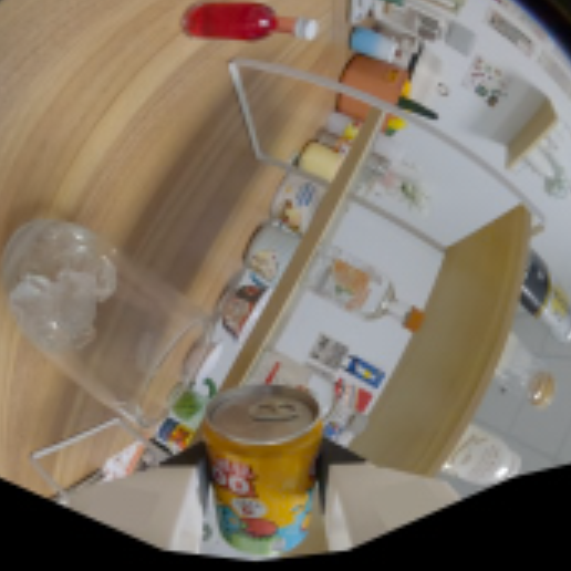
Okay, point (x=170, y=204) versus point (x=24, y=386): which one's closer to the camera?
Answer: point (x=24, y=386)
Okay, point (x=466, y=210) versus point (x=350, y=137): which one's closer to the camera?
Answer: point (x=350, y=137)
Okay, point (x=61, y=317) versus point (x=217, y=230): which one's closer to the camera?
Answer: point (x=61, y=317)
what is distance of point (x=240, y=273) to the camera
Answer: 662 mm
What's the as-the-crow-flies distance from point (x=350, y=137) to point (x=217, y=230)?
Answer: 463 mm
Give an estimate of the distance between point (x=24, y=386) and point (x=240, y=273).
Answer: 528 mm
